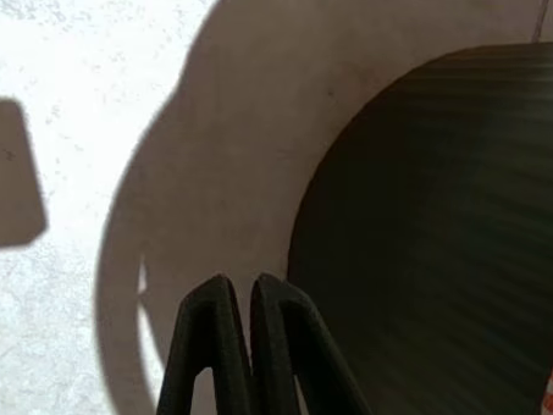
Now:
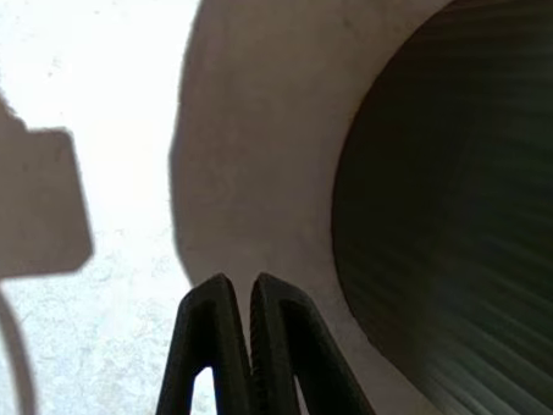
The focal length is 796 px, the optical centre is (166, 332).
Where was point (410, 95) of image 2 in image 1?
[387, 169]
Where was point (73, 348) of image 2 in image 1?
[51, 382]
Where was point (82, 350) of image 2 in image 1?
[59, 385]
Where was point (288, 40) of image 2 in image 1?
[274, 104]
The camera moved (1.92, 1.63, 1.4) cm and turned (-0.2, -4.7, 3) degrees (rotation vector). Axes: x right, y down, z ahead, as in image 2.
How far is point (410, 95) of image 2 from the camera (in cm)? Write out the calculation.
In image 1: (387, 169)
Lens distortion: small
Without the rotation = (387, 169) rotated by (0.2, 4.7, -3) degrees = (450, 148)
Disparity in y = 148 - 95 = 53 px
Pixels from centre = 148 - 332 = -184 px
Depth = (focal length * move down - pixels from centre * move ahead) / disparity = (796 * 1.63 - (-184) * 1.4) / 53 = (1297.48 - (-257.6)) / 53 = 1555.08 / 53 = 29.3 cm
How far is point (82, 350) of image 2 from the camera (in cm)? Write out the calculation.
In image 1: (59, 385)
Lens distortion: small
Without the rotation = (59, 385) rotated by (0.2, 4.7, -3) degrees = (128, 386)
Disparity in x = 128 - 82 = 46 px
Pixels from centre = 128 - 166 = -38 px
Depth = (focal length * move right - pixels from centre * move ahead) / disparity = (796 * 1.92 - (-38) * 1.4) / 46 = (1528.32 - (-53.2)) / 46 = 1581.52 / 46 = 34.4 cm
